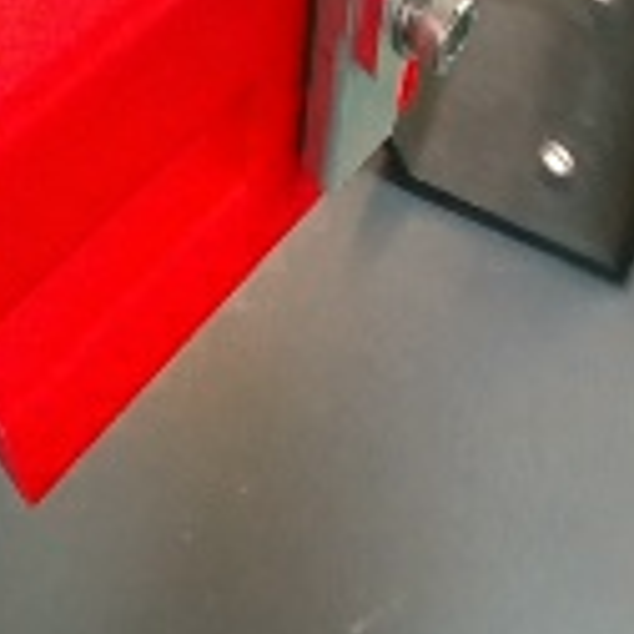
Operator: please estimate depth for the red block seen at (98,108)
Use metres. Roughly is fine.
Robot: Close to 0.10 metres.
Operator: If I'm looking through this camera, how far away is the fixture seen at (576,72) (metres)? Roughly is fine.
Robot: 0.31 metres or so.
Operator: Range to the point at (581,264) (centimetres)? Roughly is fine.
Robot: About 28 centimetres.
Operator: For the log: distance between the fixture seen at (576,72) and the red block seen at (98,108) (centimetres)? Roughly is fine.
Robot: About 25 centimetres.
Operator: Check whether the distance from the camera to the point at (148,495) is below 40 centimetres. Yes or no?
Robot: yes
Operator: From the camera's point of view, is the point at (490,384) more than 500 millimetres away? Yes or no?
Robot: no
